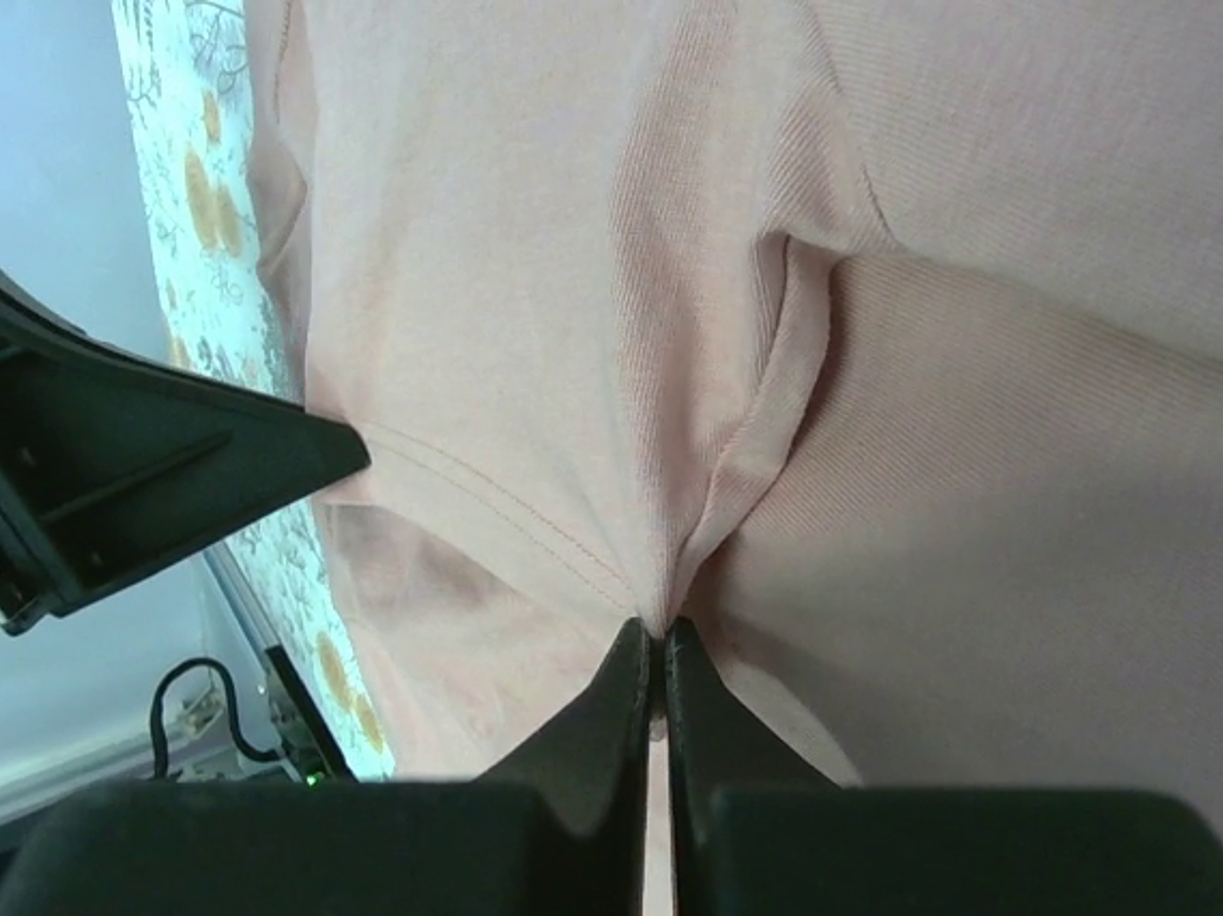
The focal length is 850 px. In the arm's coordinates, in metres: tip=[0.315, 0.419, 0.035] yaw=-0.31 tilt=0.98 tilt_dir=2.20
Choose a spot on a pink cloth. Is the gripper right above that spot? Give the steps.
Pink cloth: pixel (905, 338)
Where the gripper would land: (704, 617)
Gap right in the picture ≈ 0.039 m
Gap up in the picture ≈ 0.056 m
Picture right, in the arm's axes = (cos(yaw), sin(yaw)) = (cos(-0.31), sin(-0.31)) = (0.952, -0.305)
Picture up, in the arm's axes = (-sin(yaw), cos(yaw)) = (0.305, 0.952)
Move = gap right · picture right + gap up · picture up = 0.039 · (0.952, -0.305) + 0.056 · (0.305, 0.952) = (0.054, 0.041) m
Goal = tip + move = (0.315, 0.419) + (0.054, 0.041) = (0.369, 0.460) m
Length of the move = √(0.054² + 0.041²) = 0.068 m
Lined up (within 0.02 m)? 0.068 ≥ 0.02, so no
